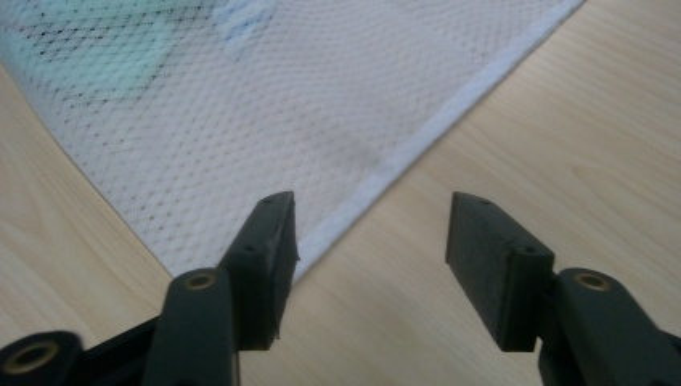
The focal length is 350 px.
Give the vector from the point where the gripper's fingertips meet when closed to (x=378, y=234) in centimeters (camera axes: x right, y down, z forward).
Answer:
(0.9, 1.3, 5.3)

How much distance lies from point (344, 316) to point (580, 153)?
14.7 centimetres

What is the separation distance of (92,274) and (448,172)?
17.6cm

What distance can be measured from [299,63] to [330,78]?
0.068 ft

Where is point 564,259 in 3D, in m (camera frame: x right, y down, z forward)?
(0.103, 0.031, 0.159)

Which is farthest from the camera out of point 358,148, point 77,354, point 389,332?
point 358,148

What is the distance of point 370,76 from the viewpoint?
200 mm

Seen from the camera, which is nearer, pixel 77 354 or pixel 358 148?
pixel 77 354

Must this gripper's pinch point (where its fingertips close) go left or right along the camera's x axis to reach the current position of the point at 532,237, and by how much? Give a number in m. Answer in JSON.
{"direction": "right", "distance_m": 0.033}

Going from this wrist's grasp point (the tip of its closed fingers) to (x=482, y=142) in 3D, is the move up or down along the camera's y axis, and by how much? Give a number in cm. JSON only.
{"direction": "up", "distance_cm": 3.3}

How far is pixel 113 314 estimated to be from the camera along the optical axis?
0.15 meters

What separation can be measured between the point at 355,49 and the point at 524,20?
10.9cm

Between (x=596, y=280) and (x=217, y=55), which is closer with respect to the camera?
(x=596, y=280)

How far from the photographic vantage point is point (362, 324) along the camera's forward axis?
150 millimetres

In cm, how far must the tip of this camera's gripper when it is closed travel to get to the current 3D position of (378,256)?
5.4

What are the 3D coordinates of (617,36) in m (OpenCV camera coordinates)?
(0.170, -0.096, 0.212)

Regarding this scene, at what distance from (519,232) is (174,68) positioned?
0.20 m

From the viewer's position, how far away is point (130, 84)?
0.644 feet

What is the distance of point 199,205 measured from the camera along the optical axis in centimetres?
17.0

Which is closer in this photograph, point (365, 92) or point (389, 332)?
point (389, 332)

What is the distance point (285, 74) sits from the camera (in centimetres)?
20.0

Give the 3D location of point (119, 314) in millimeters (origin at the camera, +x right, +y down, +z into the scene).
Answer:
(-96, 53, 151)

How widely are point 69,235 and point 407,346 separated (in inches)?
6.46

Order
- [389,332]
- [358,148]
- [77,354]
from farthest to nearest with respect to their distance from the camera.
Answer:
[358,148], [389,332], [77,354]

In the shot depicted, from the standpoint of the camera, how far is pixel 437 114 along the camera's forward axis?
19.0 centimetres

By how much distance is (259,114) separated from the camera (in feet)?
0.62

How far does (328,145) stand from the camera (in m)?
0.18
